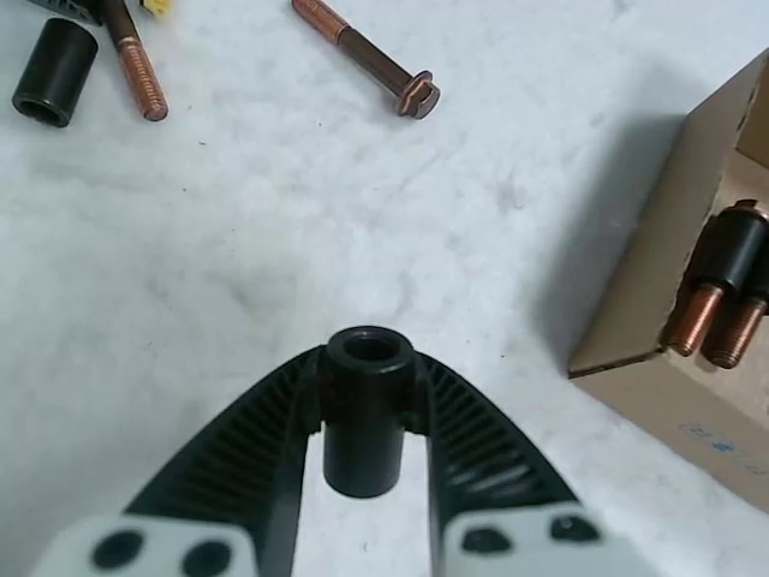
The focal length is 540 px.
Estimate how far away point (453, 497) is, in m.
0.086
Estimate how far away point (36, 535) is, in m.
0.154
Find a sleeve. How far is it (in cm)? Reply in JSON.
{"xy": [363, 421], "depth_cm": 12.0}
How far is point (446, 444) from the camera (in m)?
0.099
